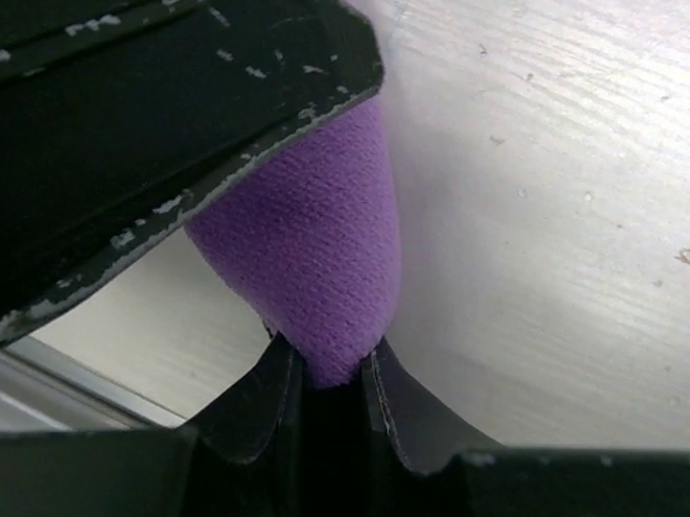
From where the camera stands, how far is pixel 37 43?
0.204 feet

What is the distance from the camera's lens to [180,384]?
0.626 feet

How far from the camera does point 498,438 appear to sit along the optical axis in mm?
165

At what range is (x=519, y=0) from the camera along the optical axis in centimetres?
14.3

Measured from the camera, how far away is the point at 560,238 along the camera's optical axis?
0.15 m

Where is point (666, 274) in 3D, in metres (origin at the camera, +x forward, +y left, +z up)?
(0.146, -0.085, -0.004)

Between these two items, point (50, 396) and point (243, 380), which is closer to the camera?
point (243, 380)

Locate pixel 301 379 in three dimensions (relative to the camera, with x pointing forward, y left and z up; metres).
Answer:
(0.109, 0.009, -0.024)

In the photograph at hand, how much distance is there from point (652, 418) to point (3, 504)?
0.538 ft

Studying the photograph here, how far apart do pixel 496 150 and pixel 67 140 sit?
114 mm

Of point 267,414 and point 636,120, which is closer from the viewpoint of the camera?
point 267,414

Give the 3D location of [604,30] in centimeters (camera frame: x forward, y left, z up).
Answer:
(14.0, -6.5, 5.7)

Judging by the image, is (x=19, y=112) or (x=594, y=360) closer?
(x=19, y=112)

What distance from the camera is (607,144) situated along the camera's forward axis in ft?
0.47

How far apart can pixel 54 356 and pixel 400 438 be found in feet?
0.57

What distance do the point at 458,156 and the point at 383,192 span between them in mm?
36

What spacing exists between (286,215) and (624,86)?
0.304 feet

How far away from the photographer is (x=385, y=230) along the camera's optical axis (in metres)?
0.13

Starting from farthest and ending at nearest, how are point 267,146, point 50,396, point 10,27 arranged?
point 50,396 → point 267,146 → point 10,27

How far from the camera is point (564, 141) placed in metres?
0.15

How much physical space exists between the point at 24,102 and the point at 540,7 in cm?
12.6

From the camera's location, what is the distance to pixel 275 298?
0.376ft

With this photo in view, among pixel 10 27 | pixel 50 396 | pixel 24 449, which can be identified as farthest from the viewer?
pixel 50 396
